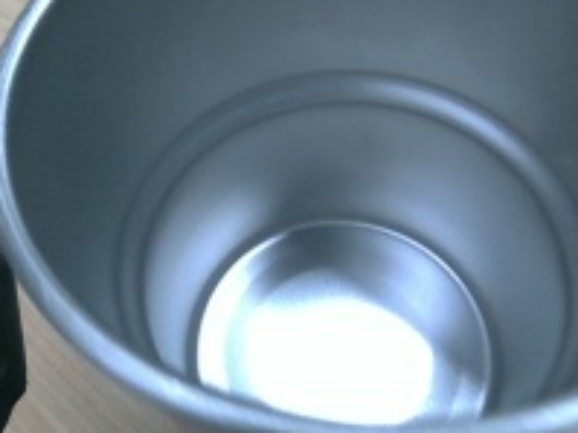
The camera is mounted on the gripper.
distance between pixel 573,277 and the steel cup at pixel 381,164	1.7 in.
the steel cup at pixel 381,164 camera depth	4.7 in.
true distance pixel 469,18 to pixel 82,222	2.5 in.
point-to-point distance pixel 567,132–pixel 103,114	2.6 in.
depth at pixel 106,33	3.3 in.
spatial distance pixel 68,143 to pixel 106,33	0.6 in.
pixel 469,18 range from camera	3.8 in.
